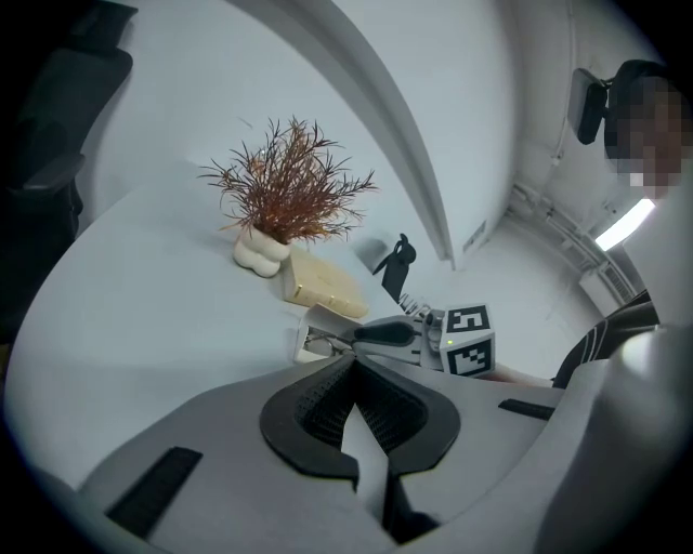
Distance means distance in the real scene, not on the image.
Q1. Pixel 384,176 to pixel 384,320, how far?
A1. 91.6 centimeters

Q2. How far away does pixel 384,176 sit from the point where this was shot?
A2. 87.7 centimeters

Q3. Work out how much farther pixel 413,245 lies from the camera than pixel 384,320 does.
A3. 128.0 centimeters

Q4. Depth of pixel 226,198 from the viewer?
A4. 41.4 centimeters

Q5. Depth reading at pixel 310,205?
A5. 22.9 centimeters

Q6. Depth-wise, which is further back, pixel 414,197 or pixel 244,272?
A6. Pixel 414,197

